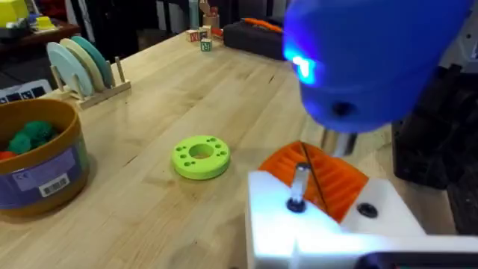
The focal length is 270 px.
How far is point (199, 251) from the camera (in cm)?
30.5
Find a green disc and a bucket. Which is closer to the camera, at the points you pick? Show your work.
Green disc: at (202, 152), depth ≈ 43.3 cm
Bucket: at (43, 175), depth ≈ 30.6 cm
Depths: 30.6 < 43.3
Answer: bucket
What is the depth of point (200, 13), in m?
1.056
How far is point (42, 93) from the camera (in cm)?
140.6
